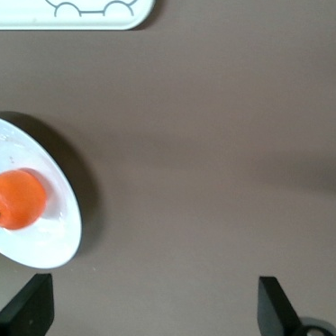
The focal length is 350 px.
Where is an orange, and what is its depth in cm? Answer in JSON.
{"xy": [13, 199], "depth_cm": 40.7}
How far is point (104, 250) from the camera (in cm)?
47.1
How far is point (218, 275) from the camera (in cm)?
41.4
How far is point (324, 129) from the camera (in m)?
0.30
